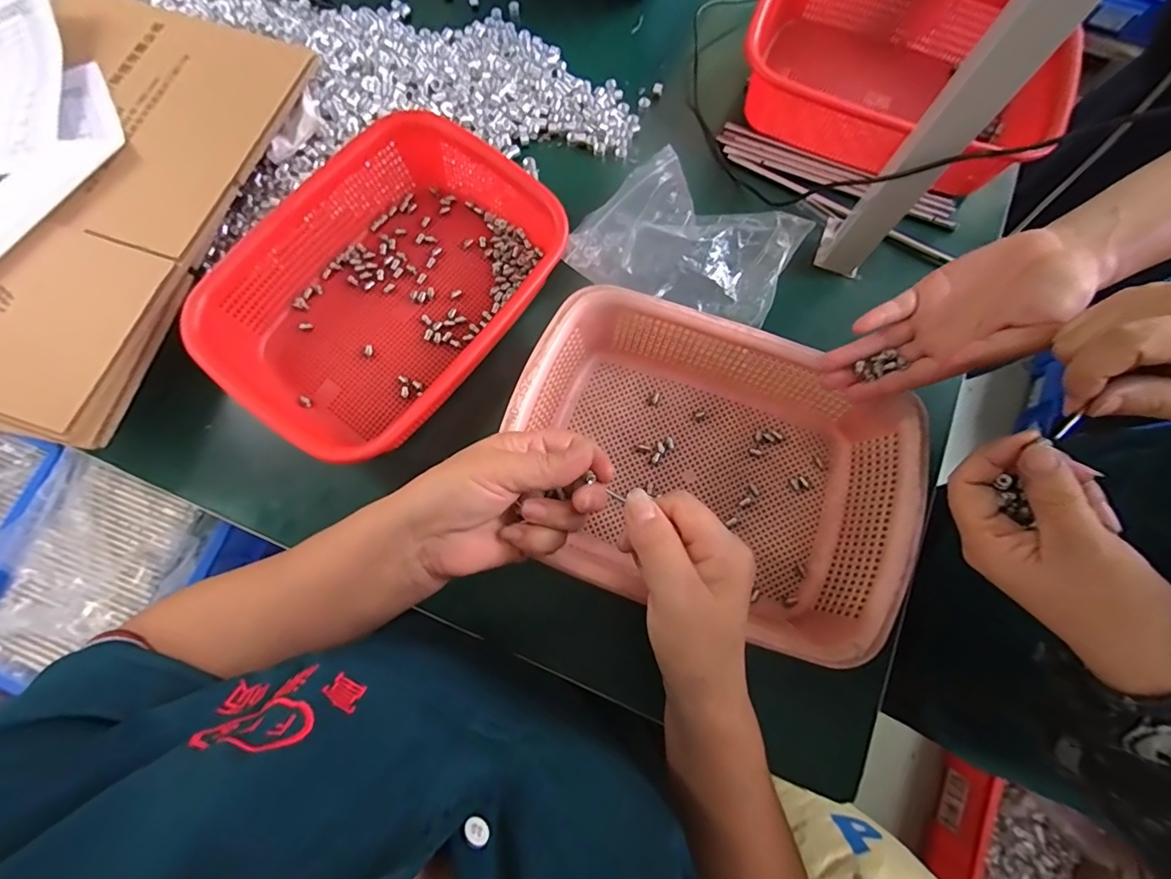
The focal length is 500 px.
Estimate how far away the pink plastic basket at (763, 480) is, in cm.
39.7
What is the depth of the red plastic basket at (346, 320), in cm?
44.0
